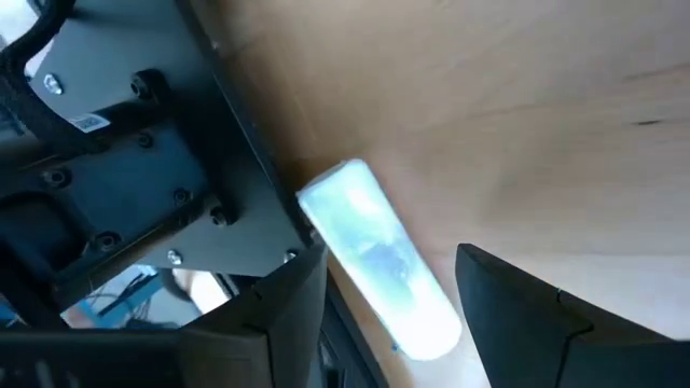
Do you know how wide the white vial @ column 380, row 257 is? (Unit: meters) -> Close to 0.025 metres.
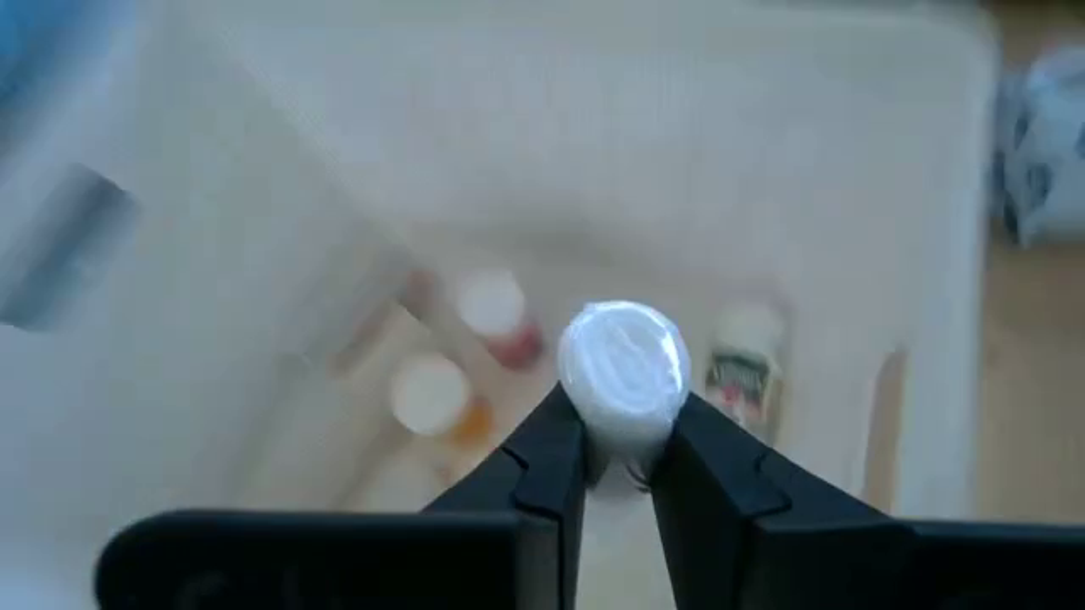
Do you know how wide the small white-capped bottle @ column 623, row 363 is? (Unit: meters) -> Close to 0.021 metres.
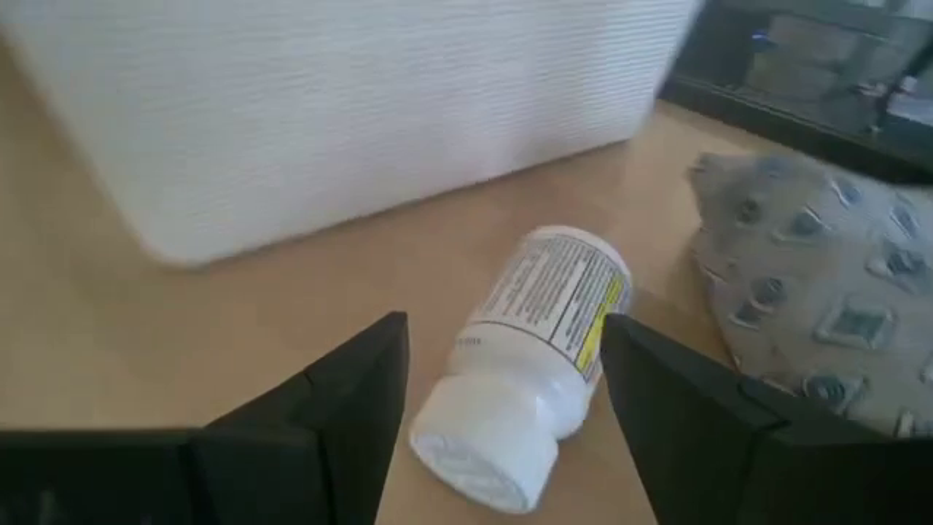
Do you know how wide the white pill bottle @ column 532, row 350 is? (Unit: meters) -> Close to 0.044 metres.
